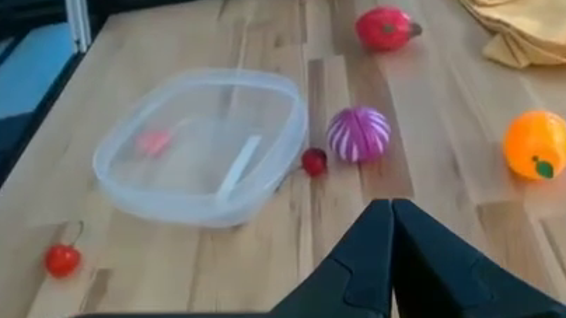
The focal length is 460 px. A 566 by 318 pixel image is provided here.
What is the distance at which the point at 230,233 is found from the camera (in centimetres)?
38.9

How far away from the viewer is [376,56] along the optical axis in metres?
0.53

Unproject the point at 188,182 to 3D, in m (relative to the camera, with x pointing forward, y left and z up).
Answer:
(0.440, 0.085, -0.022)

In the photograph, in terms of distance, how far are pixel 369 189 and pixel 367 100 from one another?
12.4 centimetres

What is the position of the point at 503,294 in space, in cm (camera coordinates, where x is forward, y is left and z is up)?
(6.0, -3.0, -1.9)

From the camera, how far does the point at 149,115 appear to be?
47.6cm

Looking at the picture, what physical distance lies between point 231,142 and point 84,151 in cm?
15.9

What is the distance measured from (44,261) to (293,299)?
405 mm

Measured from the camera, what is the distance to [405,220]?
9.1 cm

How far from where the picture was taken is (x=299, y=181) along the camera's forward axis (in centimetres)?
41.2

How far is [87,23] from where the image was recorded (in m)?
0.69

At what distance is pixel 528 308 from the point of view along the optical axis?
0.06 meters

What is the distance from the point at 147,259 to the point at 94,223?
0.244 feet

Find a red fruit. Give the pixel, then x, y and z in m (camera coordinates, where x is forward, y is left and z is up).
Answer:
(384,27), at (0.509, -0.117, 0.152)

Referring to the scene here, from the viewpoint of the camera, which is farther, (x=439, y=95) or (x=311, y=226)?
(x=439, y=95)

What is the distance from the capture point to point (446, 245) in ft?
0.25

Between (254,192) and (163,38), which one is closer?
(254,192)

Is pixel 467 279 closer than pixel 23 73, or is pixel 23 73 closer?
pixel 467 279
